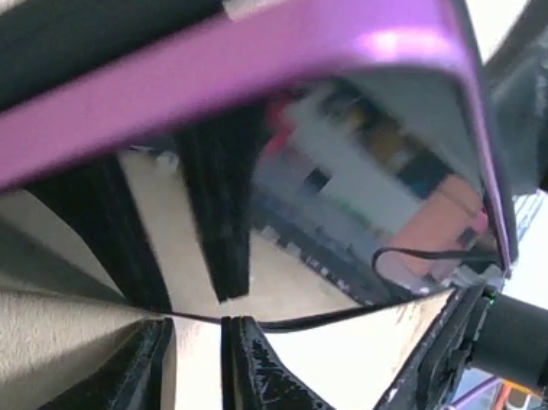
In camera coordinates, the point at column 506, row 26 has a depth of 358 mm.
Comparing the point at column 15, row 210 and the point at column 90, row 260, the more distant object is the point at column 90, row 260.
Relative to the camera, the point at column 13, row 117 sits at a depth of 63 mm.
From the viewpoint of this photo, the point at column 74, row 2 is 61 mm away.
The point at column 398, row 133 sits 69 mm from the camera.
